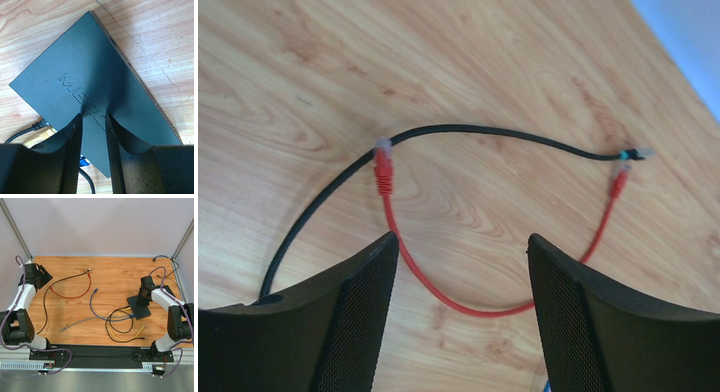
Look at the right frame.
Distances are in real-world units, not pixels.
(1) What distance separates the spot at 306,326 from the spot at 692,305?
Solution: ~63.1 cm
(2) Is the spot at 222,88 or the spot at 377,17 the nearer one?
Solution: the spot at 222,88
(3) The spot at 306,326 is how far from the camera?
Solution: ~6.4 cm
